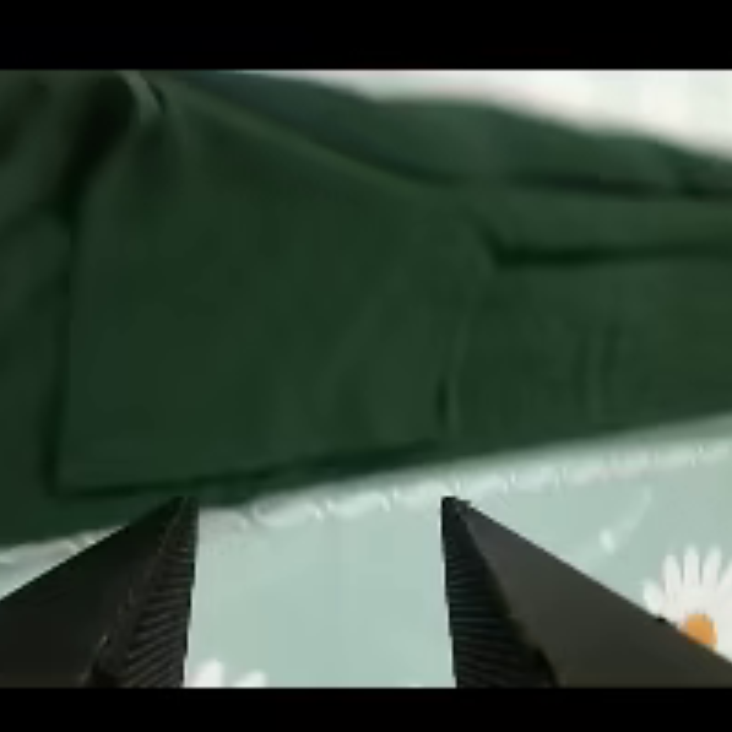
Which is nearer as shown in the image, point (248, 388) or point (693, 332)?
point (248, 388)

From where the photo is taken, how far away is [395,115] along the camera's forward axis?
40.0 cm

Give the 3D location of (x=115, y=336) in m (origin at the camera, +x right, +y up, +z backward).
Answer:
(-0.095, 0.011, -0.334)

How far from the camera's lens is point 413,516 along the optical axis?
405 mm

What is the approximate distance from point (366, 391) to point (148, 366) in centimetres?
10.0

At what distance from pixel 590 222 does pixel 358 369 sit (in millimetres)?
160

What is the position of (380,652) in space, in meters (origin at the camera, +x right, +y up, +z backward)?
(0.007, -0.129, -0.394)

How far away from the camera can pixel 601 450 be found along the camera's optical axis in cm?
47.0

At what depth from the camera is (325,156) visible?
382 mm

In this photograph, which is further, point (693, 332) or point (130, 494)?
point (693, 332)

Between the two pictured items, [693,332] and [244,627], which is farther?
[693,332]

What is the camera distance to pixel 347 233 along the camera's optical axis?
38.8 centimetres

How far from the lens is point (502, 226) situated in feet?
1.425

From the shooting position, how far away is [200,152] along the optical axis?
352mm

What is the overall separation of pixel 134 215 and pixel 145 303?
34 mm

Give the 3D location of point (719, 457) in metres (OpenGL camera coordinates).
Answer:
(0.206, -0.054, -0.520)

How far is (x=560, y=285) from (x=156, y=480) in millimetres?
230

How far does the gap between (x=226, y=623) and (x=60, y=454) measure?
97 millimetres

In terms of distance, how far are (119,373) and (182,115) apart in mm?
104

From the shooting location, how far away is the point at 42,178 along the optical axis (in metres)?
0.320

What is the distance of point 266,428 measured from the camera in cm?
36.7
